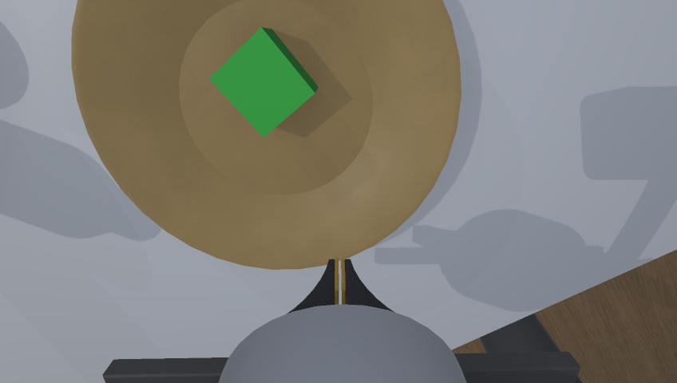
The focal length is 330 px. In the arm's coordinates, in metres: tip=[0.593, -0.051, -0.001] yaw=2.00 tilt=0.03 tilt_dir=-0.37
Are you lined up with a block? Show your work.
Block: at (264, 81)
Where the gripper would land: (340, 215)
Gap right in the image ≈ -0.032 m
Gap up in the image ≈ 0.074 m
Image right, in the arm's axes = (cos(yaw), sin(yaw)) = (cos(2.00), sin(2.00)) = (-0.416, 0.909)
Image up, in the arm's axes = (-sin(yaw), cos(yaw)) = (-0.909, -0.416)
Move = gap right * image right + gap up * image up = -0.032 * (-0.416, 0.909) + 0.074 * (-0.909, -0.416) = (-0.054, -0.060) m
Goal = tip + move = (0.593, -0.051) + (-0.054, -0.060) = (0.539, -0.111) m
Length of the move = sqrt((-0.054)^2 + (-0.060)^2) = 0.081 m
Lined up (within 0.02 m)? 0.081 >= 0.02, so no
